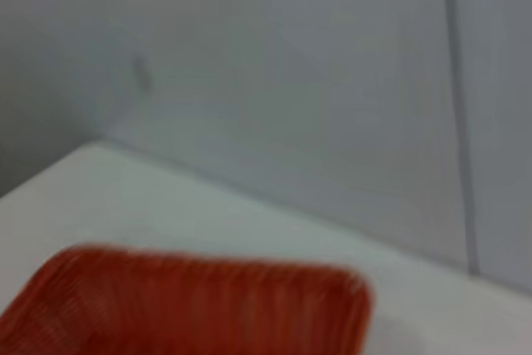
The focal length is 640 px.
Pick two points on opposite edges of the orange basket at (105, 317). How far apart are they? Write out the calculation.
Physical size ≈ 30.5 cm
Opposite edges: (1, 316), (368, 316)
Size in the image = 368 - 1 = 367 px
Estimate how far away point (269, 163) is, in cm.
73.8
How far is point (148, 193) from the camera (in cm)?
83.8
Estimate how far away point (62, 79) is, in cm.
94.0
